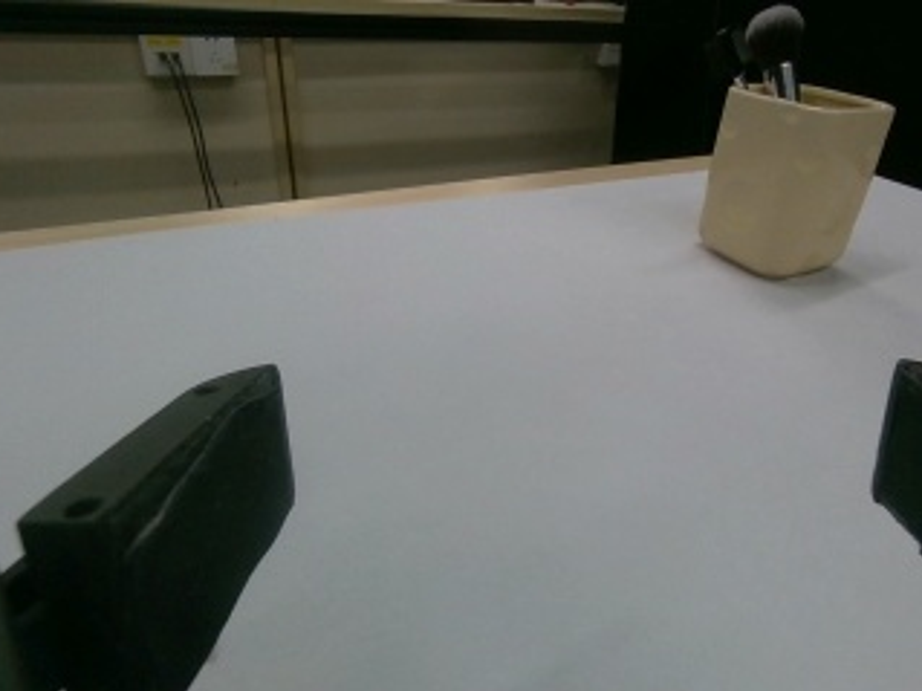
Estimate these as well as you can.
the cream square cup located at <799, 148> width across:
95 mm
